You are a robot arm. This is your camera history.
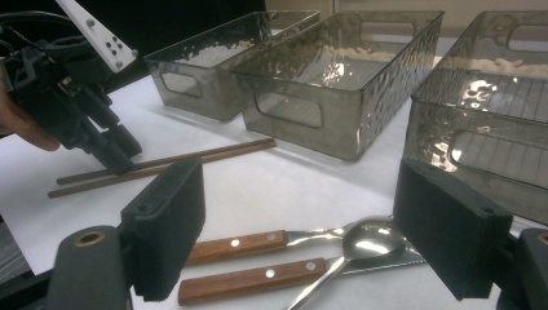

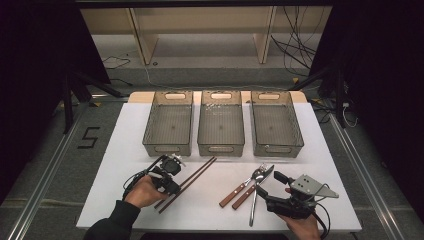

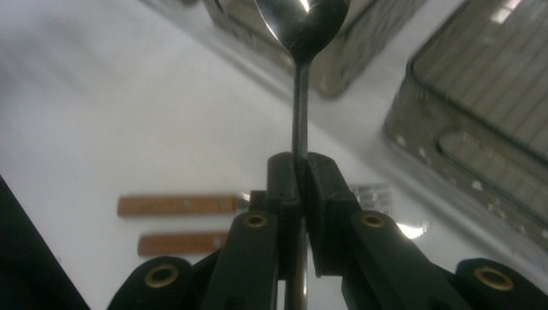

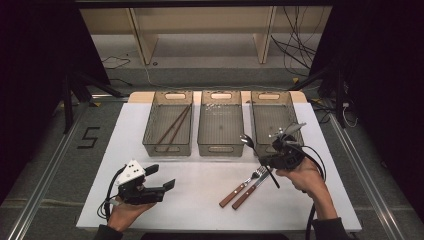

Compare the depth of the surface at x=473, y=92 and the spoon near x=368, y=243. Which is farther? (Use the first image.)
The surface at x=473, y=92.

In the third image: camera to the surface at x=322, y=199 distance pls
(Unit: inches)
Around 2.8in.

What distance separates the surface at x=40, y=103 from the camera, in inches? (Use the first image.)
Around 9.2in.

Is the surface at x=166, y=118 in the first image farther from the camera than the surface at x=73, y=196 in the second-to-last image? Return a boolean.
True

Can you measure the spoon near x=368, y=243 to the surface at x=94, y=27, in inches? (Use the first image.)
Around 11.3in.

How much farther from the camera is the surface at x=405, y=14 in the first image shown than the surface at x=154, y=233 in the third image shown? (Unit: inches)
7.1in.

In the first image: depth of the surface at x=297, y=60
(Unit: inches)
Around 16.0in.

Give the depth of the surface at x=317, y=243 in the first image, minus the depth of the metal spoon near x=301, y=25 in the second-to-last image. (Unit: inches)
5.0in.

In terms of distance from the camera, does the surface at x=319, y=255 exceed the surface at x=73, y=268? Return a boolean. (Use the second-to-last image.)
False

